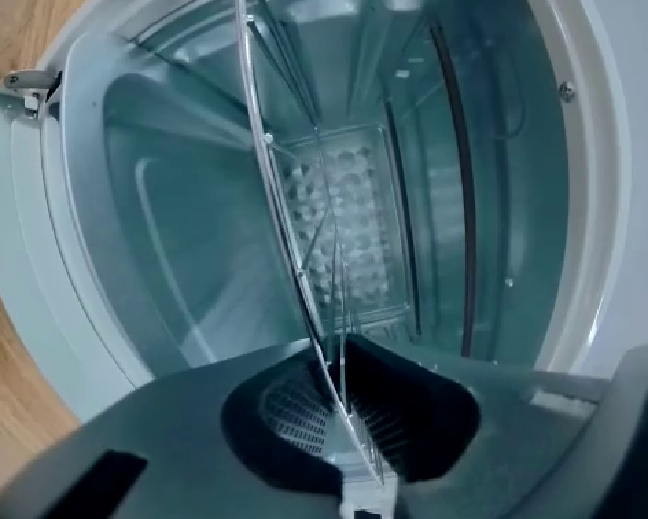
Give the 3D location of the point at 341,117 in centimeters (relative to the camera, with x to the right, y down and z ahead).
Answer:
(1.7, -15.9, 19.9)

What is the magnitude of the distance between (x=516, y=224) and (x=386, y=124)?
181 mm

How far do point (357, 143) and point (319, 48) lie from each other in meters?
0.18

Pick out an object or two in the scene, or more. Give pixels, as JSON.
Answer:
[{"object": "wire rack", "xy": [265, 136]}]

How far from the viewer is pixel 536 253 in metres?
0.07

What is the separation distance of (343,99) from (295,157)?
0.391 feet

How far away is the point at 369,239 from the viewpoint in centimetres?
30.0

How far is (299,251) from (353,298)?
0.383ft

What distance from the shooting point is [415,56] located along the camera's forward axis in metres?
0.09

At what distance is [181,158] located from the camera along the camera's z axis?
3.73 inches

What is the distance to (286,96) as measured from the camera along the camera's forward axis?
126 mm

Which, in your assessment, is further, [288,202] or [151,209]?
[288,202]

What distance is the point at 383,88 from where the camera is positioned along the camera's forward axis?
134 mm

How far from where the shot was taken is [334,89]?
0.422 ft

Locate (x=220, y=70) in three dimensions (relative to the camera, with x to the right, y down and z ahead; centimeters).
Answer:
(-5.8, -9.6, 7.7)

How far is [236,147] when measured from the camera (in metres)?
0.16

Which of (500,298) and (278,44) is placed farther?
(500,298)

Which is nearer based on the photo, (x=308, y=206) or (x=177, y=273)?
(x=177, y=273)
